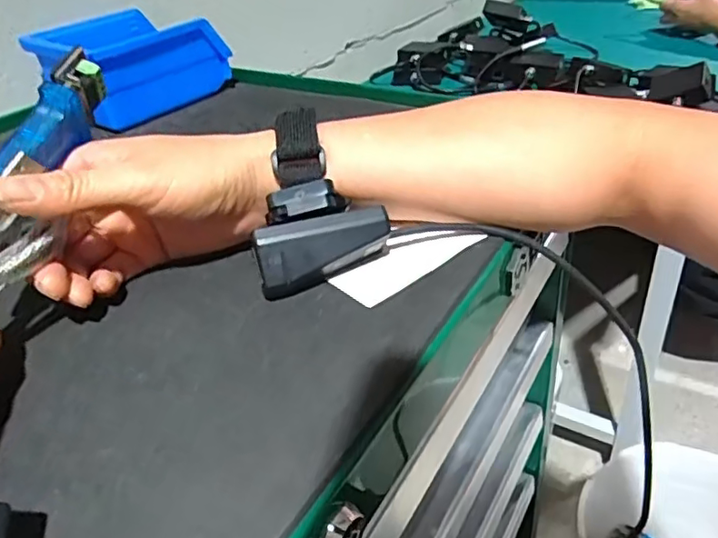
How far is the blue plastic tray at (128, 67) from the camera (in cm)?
55.0
